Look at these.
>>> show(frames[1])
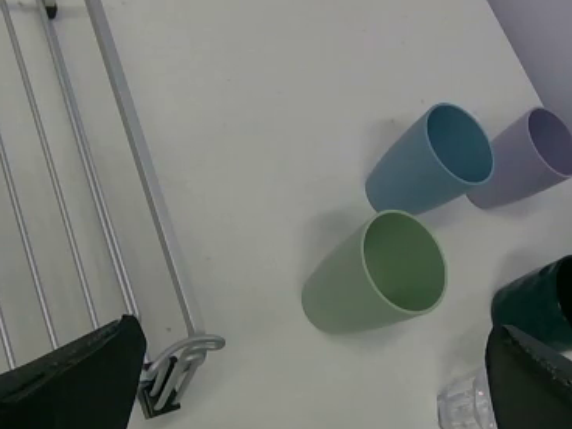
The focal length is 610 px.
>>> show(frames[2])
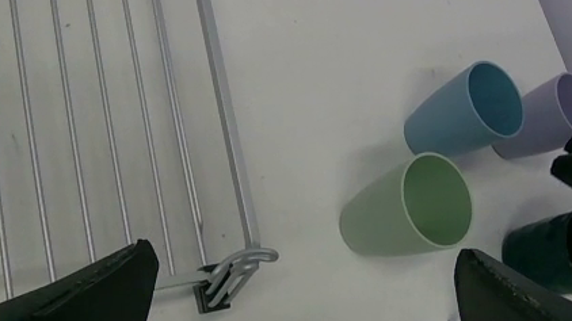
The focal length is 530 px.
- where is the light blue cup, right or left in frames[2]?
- Right.
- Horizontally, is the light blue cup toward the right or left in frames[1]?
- Right.
